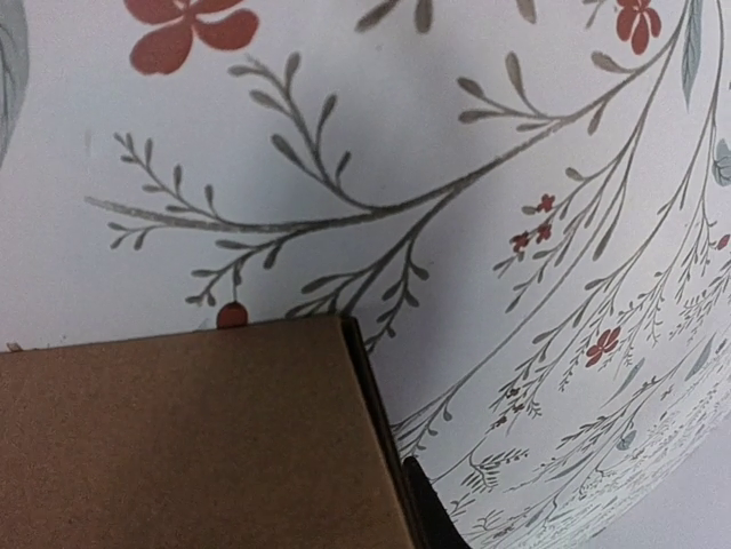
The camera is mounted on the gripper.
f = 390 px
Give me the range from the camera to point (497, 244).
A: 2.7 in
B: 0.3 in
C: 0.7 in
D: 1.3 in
A
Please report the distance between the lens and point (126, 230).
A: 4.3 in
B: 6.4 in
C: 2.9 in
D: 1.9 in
D
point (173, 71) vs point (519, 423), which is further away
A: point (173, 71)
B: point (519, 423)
B
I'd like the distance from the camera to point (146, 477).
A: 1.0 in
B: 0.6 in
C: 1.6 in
C
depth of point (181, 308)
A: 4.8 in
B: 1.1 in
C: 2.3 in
C
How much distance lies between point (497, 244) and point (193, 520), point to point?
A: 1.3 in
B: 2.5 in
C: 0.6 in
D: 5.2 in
B
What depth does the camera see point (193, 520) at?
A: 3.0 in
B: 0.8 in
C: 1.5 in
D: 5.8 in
C
